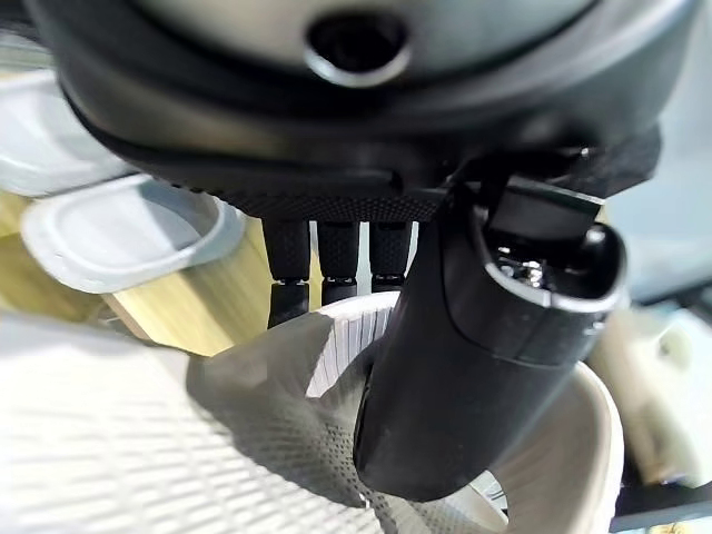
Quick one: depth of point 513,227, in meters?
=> 0.054 meters
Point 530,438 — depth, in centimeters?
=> 9.0 centimeters
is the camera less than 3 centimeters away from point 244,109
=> nope
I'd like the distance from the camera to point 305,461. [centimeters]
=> 7.9 centimeters
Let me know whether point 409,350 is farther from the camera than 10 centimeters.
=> nope
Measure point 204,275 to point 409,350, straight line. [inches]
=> 11.7 inches
